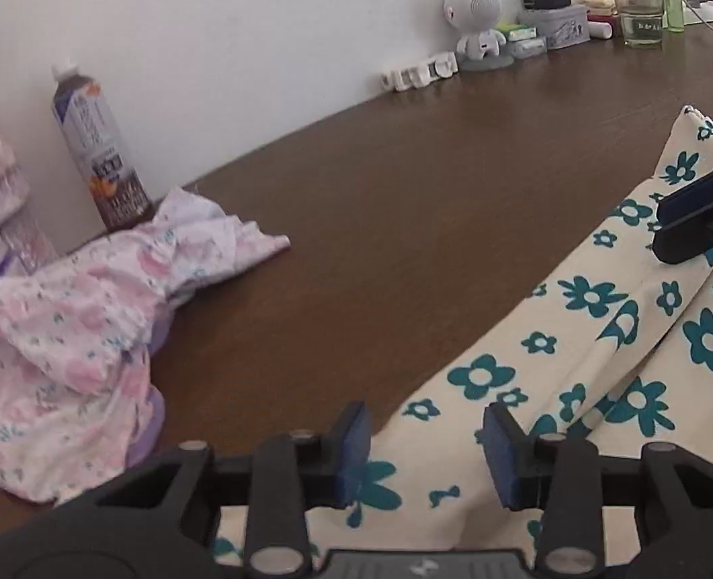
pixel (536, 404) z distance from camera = 19.1cm.
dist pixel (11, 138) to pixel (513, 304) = 58.4cm.
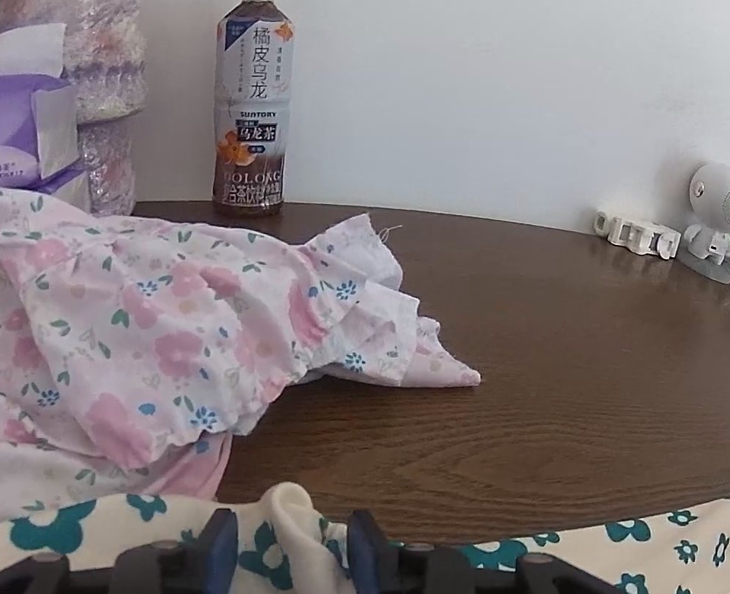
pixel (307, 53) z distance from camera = 46.6cm.
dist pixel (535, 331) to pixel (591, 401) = 7.4cm.
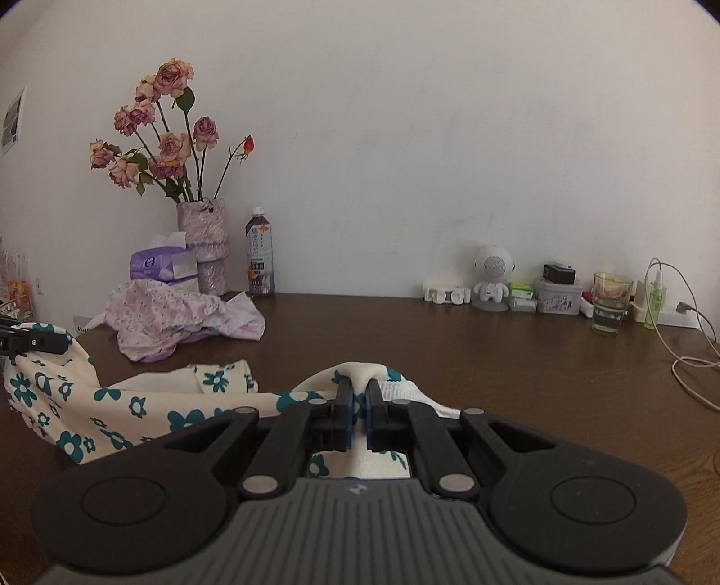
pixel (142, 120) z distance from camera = 52.9cm.
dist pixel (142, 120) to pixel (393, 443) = 77.7cm.
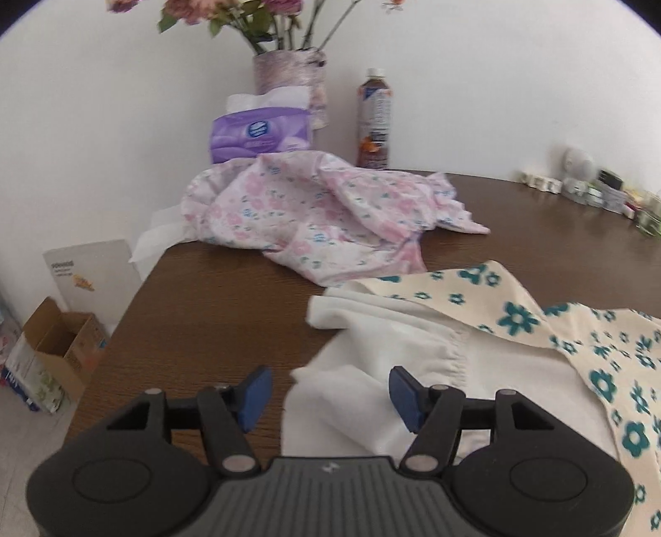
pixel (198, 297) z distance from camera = 28.2cm.
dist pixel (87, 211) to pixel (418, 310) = 89.2cm.
